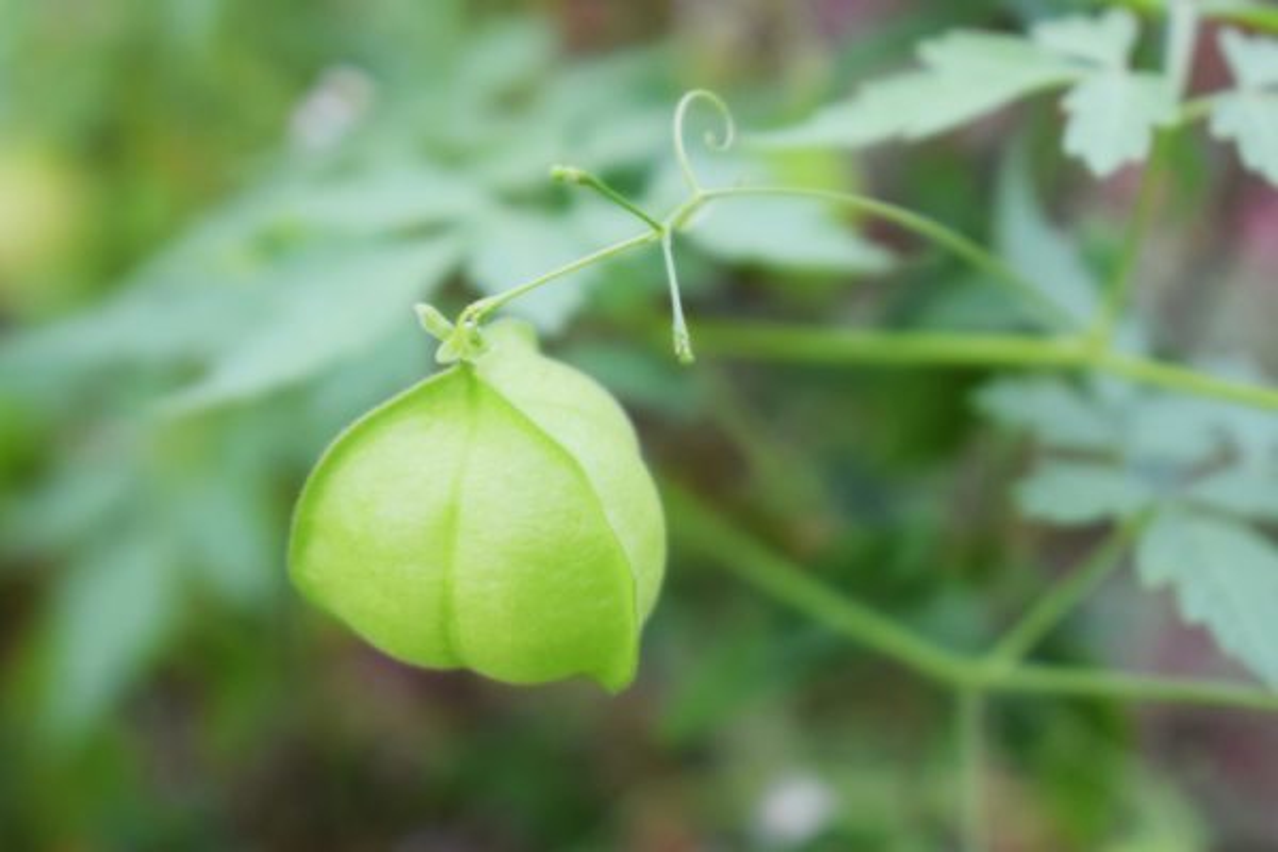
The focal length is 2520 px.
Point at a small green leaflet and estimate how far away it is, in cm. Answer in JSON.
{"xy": [1006, 82], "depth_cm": 20.2}
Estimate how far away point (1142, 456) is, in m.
0.234
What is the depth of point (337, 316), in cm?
22.5
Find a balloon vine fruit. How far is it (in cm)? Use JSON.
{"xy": [490, 525], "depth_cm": 17.6}
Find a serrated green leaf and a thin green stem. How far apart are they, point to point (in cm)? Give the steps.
Serrated green leaf: pixel (934, 92), depth ≈ 20.3 cm
Thin green stem: pixel (927, 233), depth ≈ 21.5 cm
Offset in the image plane ≈ 1.0 cm
Depth offset = 21.5 − 20.3 = 1.2 cm
Total distance = √(offset in the image plane² + depth offset²) = √(1.0² + 1.2²) = 1.6 cm
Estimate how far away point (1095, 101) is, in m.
0.199
